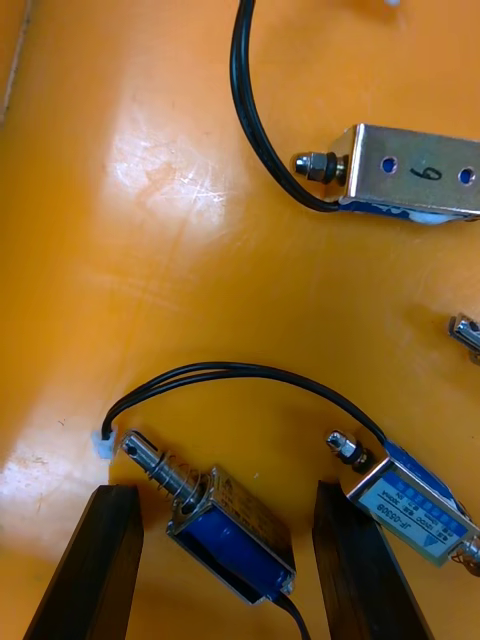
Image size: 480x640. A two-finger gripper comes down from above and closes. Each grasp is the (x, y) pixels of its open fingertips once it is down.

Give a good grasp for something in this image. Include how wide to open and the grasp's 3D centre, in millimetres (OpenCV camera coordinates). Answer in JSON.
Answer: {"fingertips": [[159, 547], [267, 457]], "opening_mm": 38, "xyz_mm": [-5, 49, 99]}

